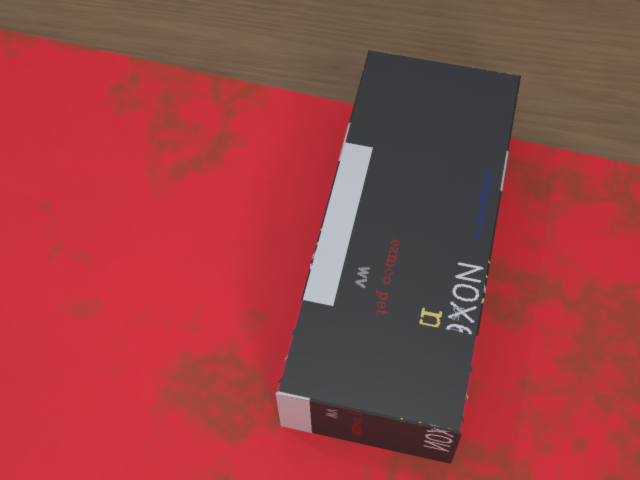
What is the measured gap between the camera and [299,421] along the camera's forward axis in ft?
1.185

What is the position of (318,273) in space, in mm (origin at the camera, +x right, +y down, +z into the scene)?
(-1, 13, 363)

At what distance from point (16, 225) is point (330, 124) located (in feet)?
0.493

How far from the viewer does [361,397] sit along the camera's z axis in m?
0.338

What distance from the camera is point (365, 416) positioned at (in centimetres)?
33.9

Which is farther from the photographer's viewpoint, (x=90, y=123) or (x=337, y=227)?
(x=90, y=123)

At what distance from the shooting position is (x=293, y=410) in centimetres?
35.2

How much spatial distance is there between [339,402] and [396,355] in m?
0.028

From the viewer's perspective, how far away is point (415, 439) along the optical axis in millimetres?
348

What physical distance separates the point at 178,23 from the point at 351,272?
19.0 cm

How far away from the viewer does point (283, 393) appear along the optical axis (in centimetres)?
33.9

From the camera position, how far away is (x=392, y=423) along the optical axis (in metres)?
0.338

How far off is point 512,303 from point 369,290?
0.241 ft

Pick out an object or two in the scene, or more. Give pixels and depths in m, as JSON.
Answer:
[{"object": "box", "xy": [402, 260], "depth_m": 0.365}]

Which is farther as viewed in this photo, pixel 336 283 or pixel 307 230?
pixel 307 230

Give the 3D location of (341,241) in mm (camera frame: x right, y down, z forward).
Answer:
(8, 1, 370)

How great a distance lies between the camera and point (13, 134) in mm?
445

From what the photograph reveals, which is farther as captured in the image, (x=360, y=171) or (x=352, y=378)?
(x=360, y=171)
